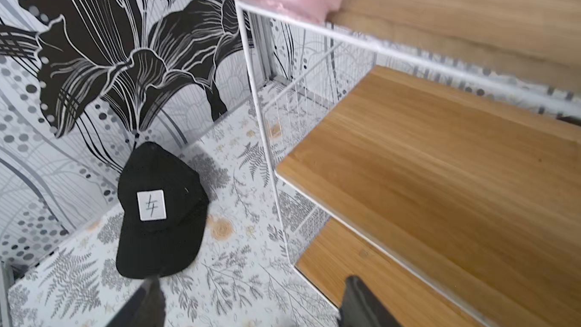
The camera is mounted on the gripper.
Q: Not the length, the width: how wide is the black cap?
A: It measures about 15.3cm.
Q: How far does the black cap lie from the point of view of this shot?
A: The depth is 51.5cm.
